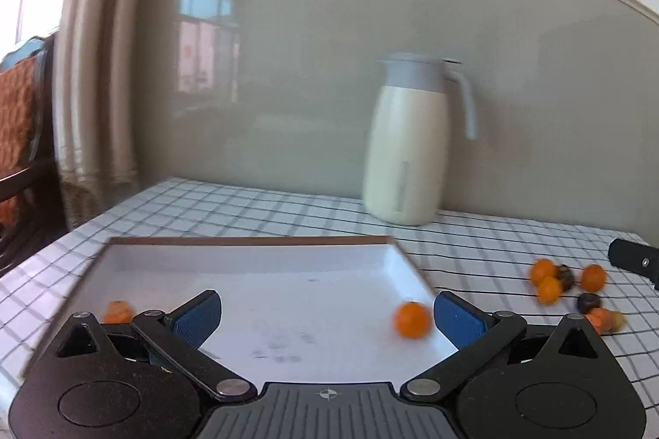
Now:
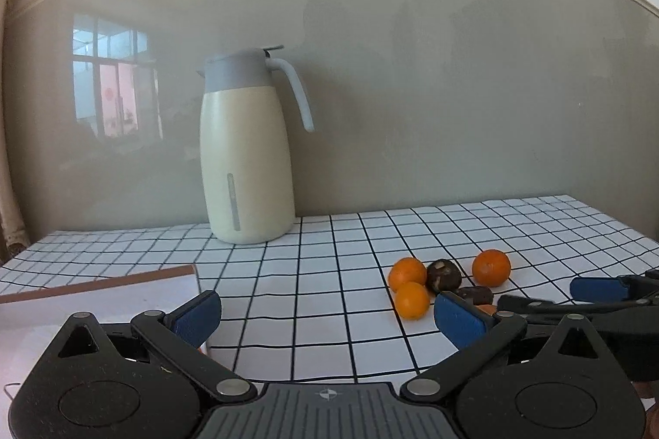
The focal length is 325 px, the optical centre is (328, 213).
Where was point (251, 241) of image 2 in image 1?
[406, 222]
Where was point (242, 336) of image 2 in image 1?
hidden
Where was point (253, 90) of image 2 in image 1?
[435, 94]
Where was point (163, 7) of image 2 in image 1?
out of view
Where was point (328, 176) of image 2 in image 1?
[465, 178]
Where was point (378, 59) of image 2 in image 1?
[521, 88]
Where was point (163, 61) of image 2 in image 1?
[333, 42]
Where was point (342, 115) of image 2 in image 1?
[486, 129]
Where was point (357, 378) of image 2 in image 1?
hidden
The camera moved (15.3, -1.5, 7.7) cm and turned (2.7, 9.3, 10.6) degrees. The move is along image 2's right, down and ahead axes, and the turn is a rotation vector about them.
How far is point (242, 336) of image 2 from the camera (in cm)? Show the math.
In image 1: hidden, so can't triangulate
Estimated depth ≈ 26.9 cm
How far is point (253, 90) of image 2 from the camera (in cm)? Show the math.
In image 1: (435, 94)
Lens distortion: too large to triangulate
Estimated depth ≈ 40.2 cm
